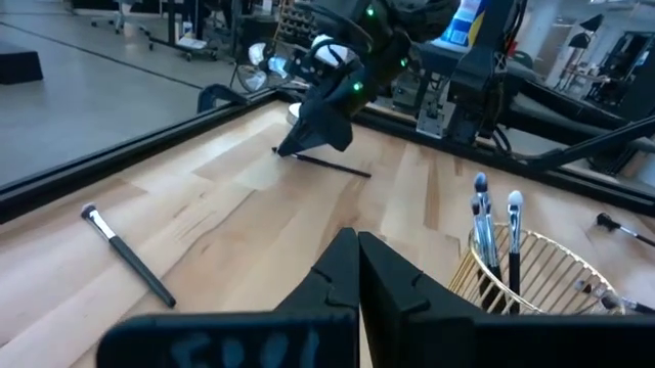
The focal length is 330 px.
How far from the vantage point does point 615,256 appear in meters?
0.413

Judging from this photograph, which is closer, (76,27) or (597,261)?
(597,261)

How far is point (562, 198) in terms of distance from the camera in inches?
21.05

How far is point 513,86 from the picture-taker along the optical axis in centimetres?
85.1

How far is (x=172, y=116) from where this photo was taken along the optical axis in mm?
2413

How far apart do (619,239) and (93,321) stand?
23.73 inches

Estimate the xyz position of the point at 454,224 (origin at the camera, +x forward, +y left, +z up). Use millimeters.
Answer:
(395, -149, -45)

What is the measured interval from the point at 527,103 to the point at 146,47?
164.25 inches

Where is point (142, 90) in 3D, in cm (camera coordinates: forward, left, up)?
(268.8, 153.4, 79.0)

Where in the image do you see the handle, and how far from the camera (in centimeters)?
[343, 167], 45.5 centimeters

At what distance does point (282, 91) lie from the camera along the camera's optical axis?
0.653 meters

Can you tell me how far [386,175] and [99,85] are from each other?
9.734 ft

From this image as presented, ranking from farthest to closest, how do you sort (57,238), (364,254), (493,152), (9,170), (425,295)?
1. (9,170)
2. (493,152)
3. (57,238)
4. (364,254)
5. (425,295)

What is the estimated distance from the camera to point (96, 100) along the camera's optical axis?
236.0cm

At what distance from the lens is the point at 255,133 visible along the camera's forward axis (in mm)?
496

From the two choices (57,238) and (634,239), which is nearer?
(57,238)

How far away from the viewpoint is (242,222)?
0.313 meters

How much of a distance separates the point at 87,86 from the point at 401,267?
3.200 m
